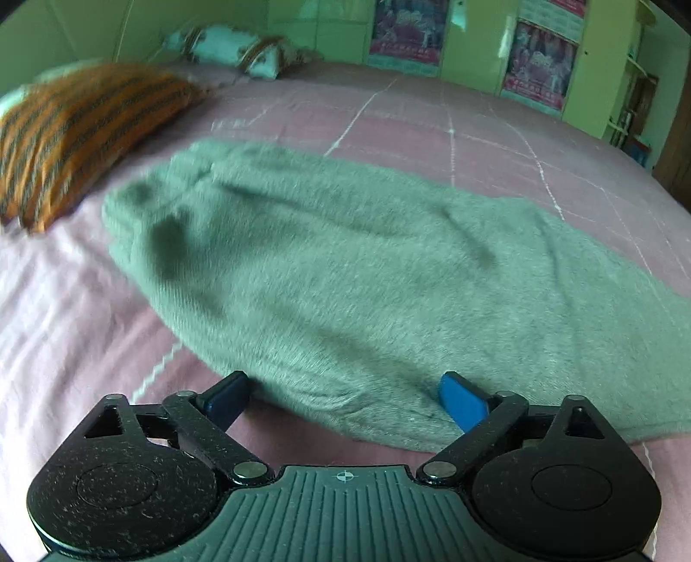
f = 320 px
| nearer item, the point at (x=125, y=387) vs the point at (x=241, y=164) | the point at (x=125, y=387) |
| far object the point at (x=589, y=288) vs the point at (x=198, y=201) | the point at (x=589, y=288) |
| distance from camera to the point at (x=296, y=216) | 21.4 centimetres |
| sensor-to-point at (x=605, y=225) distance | 32.3 centimetres |
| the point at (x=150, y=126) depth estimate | 36.0 centimetres |
